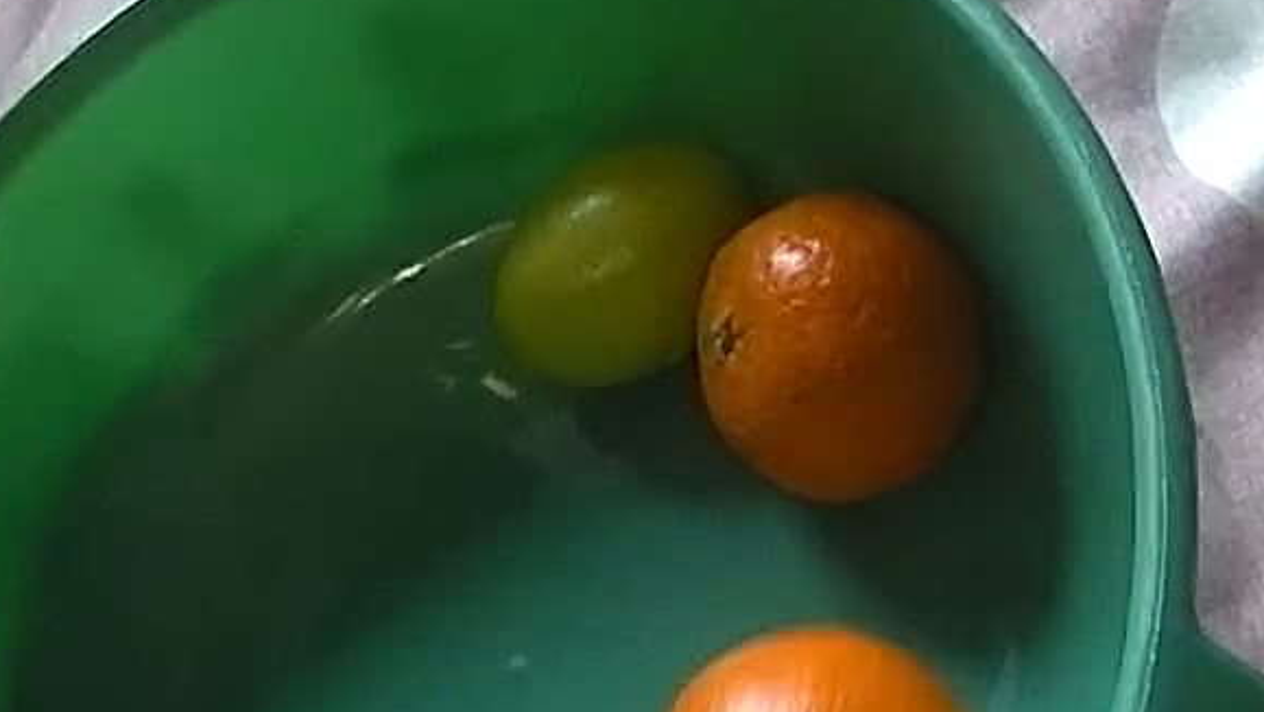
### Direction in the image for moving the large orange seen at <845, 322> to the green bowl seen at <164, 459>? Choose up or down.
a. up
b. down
b. down

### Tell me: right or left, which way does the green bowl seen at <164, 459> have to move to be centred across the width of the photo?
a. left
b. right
b. right

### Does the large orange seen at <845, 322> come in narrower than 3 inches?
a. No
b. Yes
b. Yes

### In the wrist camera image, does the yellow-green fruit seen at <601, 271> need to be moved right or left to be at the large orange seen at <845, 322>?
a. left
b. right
b. right

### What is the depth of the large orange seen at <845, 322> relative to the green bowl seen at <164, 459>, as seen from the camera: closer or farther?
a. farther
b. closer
b. closer

